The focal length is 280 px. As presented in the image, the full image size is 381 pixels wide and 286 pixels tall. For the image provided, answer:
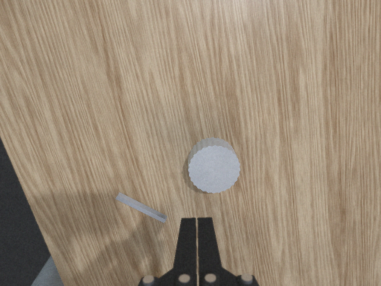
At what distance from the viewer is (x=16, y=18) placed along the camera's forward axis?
0.880ft

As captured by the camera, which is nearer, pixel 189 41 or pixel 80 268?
pixel 189 41

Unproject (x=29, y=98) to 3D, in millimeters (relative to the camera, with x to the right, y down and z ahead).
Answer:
(-165, -46, 292)

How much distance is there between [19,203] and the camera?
138.6 cm

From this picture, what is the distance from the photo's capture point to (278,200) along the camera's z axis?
33.3 centimetres

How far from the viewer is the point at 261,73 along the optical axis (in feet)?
0.940

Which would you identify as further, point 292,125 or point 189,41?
point 292,125

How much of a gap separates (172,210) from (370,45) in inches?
10.61

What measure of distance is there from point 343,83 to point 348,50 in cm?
3.3

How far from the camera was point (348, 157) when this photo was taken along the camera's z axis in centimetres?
31.7

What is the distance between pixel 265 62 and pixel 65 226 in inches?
11.54

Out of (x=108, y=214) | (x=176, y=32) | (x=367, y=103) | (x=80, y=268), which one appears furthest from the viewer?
(x=80, y=268)

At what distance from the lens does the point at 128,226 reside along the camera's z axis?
342 millimetres

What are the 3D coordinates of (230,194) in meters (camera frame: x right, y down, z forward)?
(0.046, 0.059, 0.329)

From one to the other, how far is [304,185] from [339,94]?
0.107m

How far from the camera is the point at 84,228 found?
1.124ft

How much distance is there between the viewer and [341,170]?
321 millimetres

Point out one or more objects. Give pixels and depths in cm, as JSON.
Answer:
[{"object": "cap", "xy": [213, 165], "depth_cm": 28.8}]
